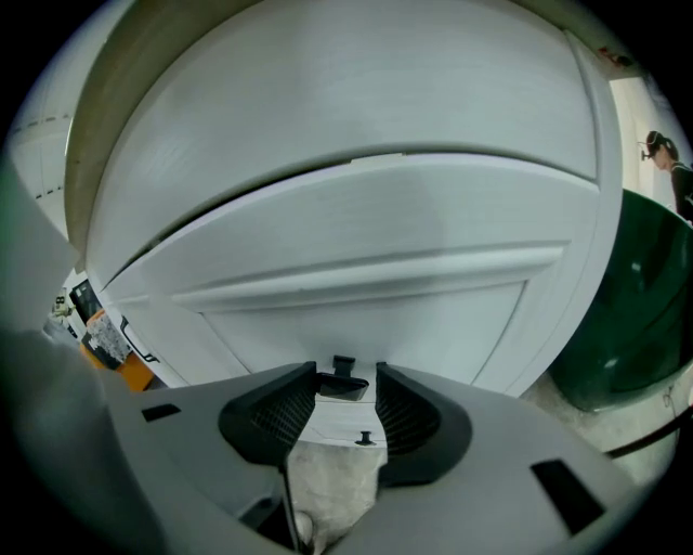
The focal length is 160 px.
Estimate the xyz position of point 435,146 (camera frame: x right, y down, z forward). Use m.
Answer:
(0.027, -0.042, 0.037)

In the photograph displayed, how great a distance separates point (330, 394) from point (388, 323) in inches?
2.71

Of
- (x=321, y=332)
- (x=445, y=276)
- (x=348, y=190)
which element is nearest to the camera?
(x=348, y=190)

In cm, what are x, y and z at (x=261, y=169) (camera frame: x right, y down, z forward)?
(-2.9, -3.9, 4.5)

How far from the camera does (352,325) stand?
0.270 ft

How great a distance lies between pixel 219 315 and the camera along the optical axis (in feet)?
0.30

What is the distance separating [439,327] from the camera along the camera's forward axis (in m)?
0.08

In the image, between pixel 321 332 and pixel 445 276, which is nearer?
pixel 445 276

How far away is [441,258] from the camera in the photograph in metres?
0.07

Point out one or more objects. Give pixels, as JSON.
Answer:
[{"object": "dark handle", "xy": [342, 379]}, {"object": "drawer", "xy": [433, 315]}]

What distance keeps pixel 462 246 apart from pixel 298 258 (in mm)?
69

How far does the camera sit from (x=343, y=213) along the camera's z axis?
0.05 metres

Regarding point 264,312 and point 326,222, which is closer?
point 326,222

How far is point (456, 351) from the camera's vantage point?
0.10 metres

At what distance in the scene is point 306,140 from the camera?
0.04m

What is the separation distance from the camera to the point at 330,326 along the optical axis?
0.276ft

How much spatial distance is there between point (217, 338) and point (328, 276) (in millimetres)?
116
